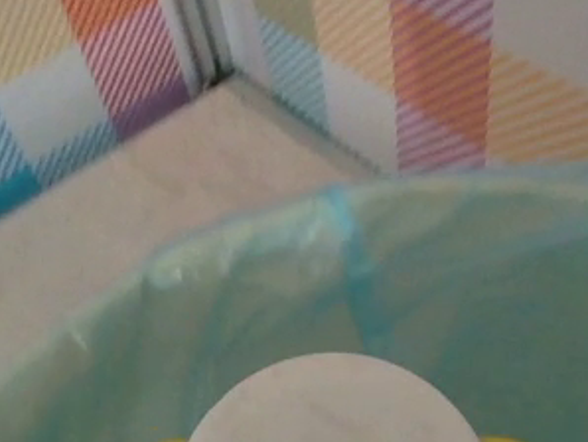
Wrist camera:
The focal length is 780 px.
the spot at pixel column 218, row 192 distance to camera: 64 cm
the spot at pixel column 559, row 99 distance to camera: 44 cm
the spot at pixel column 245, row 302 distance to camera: 21 cm
